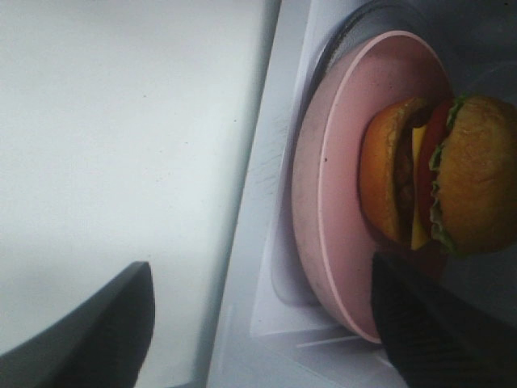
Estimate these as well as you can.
- How far away from the fingertips is the tall burger @ (x=452, y=175)?
- Close to 15.4 cm.
- Left or right of the claw is the round pink plate @ (x=335, y=161)?
- Going by the photo, right.
- Project the fingertip-to-round pink plate @ (x=335, y=161) vector onto the approach axis: how long is it?
- Something like 15.0 cm.
